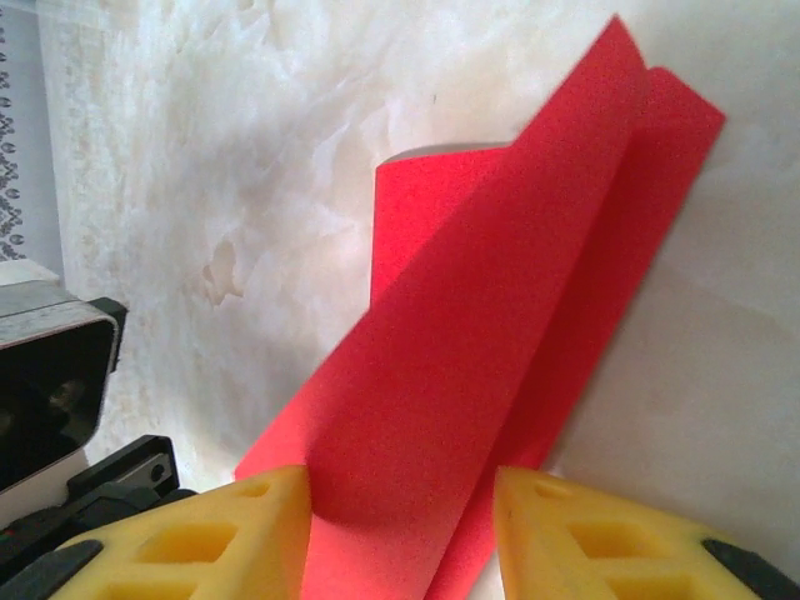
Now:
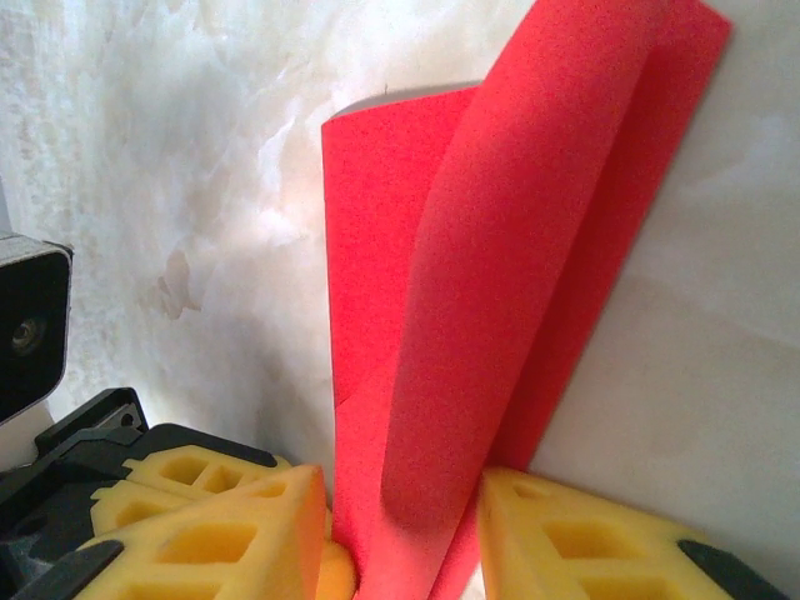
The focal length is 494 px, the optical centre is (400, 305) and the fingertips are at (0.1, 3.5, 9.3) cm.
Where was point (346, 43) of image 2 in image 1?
[402, 59]
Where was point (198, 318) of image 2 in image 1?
[239, 303]
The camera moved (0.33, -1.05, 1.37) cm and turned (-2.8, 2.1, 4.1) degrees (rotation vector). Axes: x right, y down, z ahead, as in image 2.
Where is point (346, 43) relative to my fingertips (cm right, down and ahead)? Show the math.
Same point in image 1: (402, 59)
Lens distortion: small
Without the rotation = (402, 59) rotated by (2.8, -2.1, -4.1) degrees = (365, 29)
Shift in x = 365 - 346 = 19 px
Pixels from centre = 365 - 400 = -35 px
Depth = (focal length * move right - pixels from centre * move ahead) / shift = (494 * 0.33 - (-35) * 1.37) / 19 = (163.02 - (-47.95)) / 19 = 210.97 / 19 = 11.1 cm
Right of the camera = (x - centre x) * depth / focal length = (346 - 400) * 11.1 / 494 = -1.2 cm
Down from the camera = (y - centre y) * depth / focal length = (43 - 305) * 11.1 / 494 = -5.9 cm
Offset = (right, down, depth) - fingertips = (-1.2, -5.9, 11.1) - (0.1, 3.5, 9.3) = (-1.3, -9.4, 1.8) cm
Between the fingers? no
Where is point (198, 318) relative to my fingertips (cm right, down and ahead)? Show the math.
Same point in image 1: (239, 303)
Lens distortion: small
Without the rotation = (239, 303) rotated by (2.8, -2.1, -4.1) degrees = (218, 291)
Shift in y = 291 - 318 = -27 px
Pixels from centre = 291 - 305 = -14 px
Depth = (focal length * move down - pixels from centre * move ahead) / shift = (494 * (-1.05) - (-14) * 1.37) / (-27) = (-518.7 - (-19.18)) / (-27) = -499.52 / (-27) = 18.5 cm
Right of the camera = (x - centre x) * depth / focal length = (198 - 400) * 18.5 / 494 = -7.6 cm
Down from the camera = (y - centre y) * depth / focal length = (318 - 305) * 18.5 / 494 = 0.5 cm
Offset = (right, down, depth) - fingertips = (-7.6, 0.5, 18.5) - (0.1, 3.5, 9.3) = (-7.7, -3.0, 9.2) cm
Between the fingers? no
